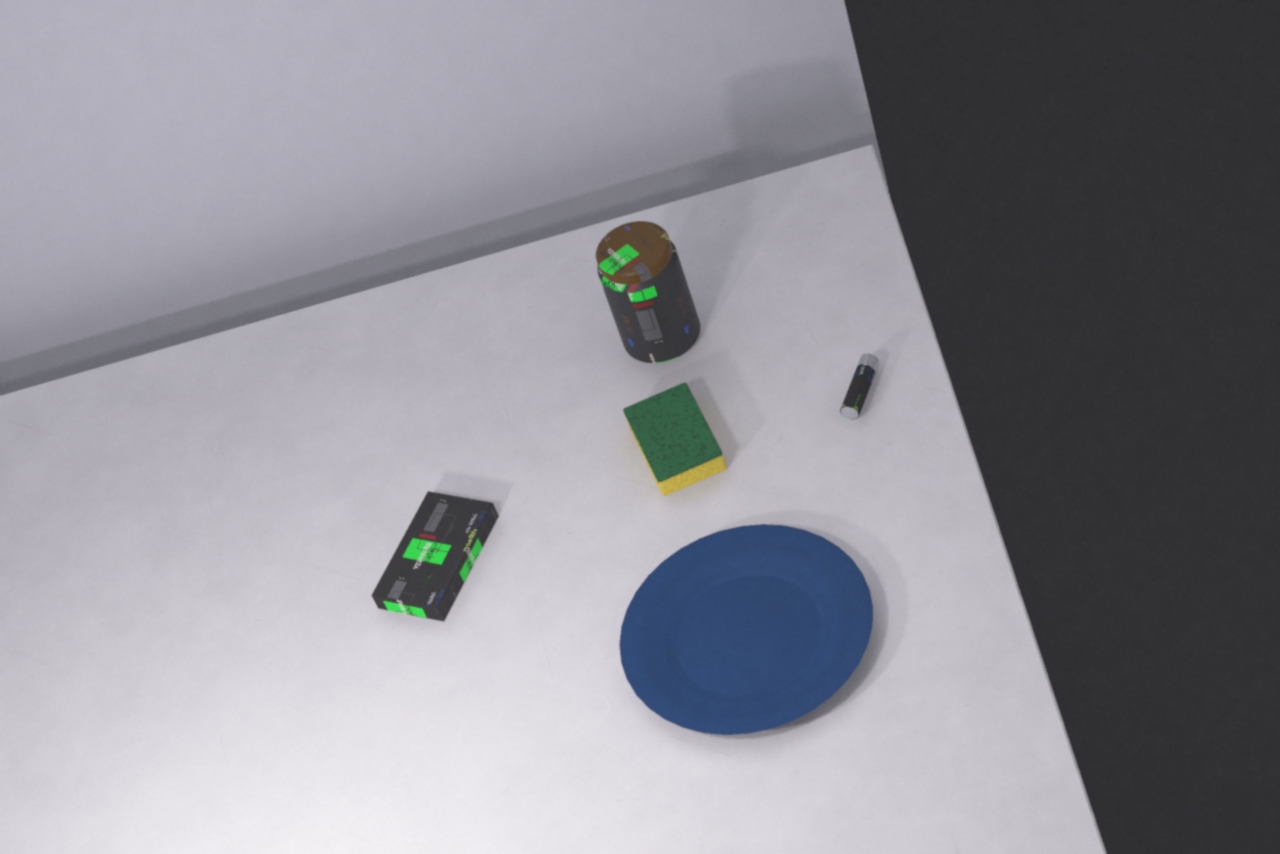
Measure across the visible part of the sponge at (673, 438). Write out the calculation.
True span ≈ 6.6 cm
Endpoints: (642, 454), (707, 423)
Span in the image = sqrt((707 - 642)^2 + (454 - 423)^2) = 72 px
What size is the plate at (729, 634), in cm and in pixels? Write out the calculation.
True span ≈ 21.9 cm
Endpoints: (624, 670), (868, 588)
Span in the image = sqrt((868 - 624)^2 + (670 - 588)^2) = 257 px
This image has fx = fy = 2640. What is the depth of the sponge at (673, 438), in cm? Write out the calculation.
Depth = focal length * true span / span in the image = 2640 * 6.6 / 72 = 242.0 cm
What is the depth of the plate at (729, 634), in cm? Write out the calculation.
Depth = focal length * true span / span in the image = 2640 * 21.9 / 257 = 225.0 cm
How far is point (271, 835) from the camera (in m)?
2.248
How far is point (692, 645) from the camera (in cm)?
226.8
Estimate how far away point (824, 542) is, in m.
2.292
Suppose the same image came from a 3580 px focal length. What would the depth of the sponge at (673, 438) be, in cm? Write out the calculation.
Depth = focal length * true span / span in the image = 3580 * 6.6 / 72 = 328.2 cm
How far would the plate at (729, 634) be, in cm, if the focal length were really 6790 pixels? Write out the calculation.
Depth = focal length * true span / span in the image = 6790 * 21.9 / 257 = 578.6 cm
